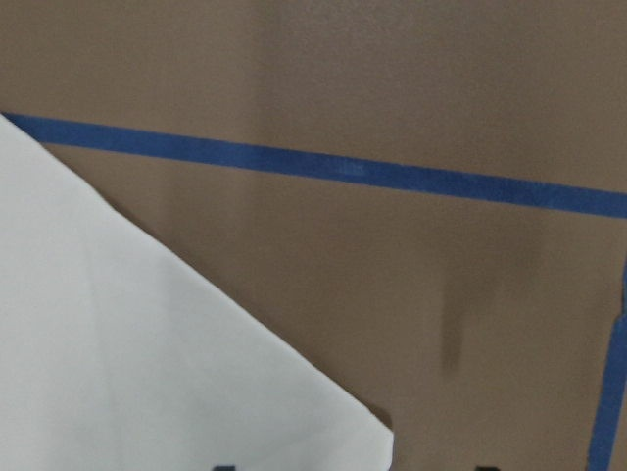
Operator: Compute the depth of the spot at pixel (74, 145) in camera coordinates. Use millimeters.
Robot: 170 mm.
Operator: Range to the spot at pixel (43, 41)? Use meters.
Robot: 0.167 m.
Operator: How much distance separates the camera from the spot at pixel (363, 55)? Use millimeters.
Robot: 164 mm.
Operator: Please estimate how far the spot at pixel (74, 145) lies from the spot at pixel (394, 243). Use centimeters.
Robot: 12.5 cm.
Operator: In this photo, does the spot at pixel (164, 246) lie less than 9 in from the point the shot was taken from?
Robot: Yes.
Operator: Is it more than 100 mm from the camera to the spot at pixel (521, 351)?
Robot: Yes.
